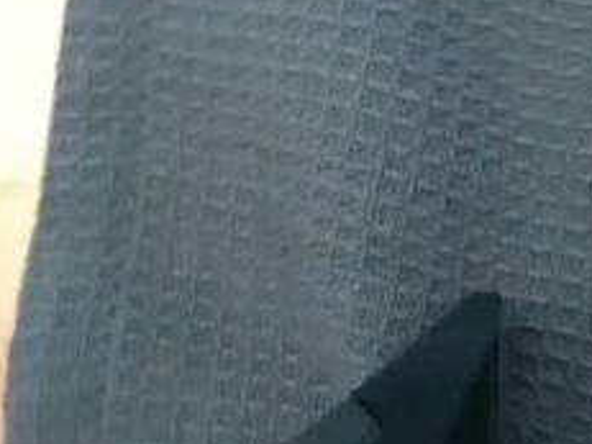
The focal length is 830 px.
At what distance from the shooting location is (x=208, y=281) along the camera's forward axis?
0.140 metres

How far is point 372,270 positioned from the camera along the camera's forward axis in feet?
0.421

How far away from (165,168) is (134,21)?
0.026m

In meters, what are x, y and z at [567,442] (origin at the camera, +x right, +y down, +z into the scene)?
(0.037, 0.030, 0.110)

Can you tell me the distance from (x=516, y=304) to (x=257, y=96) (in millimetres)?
53

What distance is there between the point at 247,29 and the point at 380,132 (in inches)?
1.15

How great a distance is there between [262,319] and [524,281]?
0.042 metres

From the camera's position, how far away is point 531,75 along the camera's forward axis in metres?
0.122

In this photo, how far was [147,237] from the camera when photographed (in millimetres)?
144

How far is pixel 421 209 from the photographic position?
0.126m

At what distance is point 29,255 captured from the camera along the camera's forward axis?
0.496 feet

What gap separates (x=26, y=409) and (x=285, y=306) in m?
0.043

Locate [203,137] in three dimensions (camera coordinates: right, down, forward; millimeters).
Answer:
(-14, -14, 142)

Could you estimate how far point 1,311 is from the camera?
0.156 m

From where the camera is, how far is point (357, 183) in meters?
0.130

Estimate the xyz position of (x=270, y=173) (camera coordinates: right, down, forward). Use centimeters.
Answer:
(-0.3, -0.8, 13.7)

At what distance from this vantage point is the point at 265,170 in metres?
0.137

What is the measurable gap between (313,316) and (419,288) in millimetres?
17
